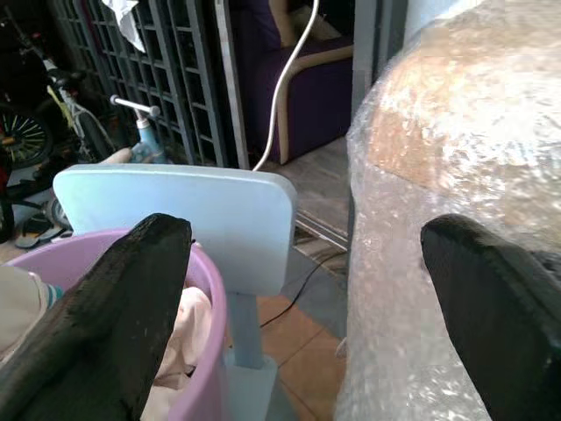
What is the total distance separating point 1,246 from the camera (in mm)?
1394

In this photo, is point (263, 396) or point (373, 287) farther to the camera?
point (263, 396)

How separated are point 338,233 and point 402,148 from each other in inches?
43.17

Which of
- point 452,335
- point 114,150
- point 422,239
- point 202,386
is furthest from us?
point 114,150

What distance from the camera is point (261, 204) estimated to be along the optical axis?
45.5cm

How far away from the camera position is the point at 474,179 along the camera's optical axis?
0.15m

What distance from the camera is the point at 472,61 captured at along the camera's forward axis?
146 mm

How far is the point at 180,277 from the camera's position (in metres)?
0.10

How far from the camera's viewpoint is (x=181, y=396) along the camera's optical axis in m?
0.26

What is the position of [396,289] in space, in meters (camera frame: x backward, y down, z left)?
(-0.184, 0.043, -0.060)

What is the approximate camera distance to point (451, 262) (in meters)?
0.09

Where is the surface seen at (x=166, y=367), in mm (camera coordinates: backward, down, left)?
(-344, 156, 112)

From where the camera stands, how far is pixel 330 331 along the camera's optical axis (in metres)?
0.98

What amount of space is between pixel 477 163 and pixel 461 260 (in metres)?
0.08

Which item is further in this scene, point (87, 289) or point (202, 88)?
point (202, 88)

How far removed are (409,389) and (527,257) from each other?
0.14 metres

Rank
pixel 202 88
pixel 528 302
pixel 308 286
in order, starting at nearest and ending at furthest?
pixel 528 302, pixel 308 286, pixel 202 88

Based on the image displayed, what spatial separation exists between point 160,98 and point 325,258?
0.96 m

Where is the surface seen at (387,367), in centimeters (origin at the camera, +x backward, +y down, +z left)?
(-19.7, 8.9, -5.9)

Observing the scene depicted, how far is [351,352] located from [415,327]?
0.08 meters

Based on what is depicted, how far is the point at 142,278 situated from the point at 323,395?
2.999 ft

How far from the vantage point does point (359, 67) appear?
719 millimetres
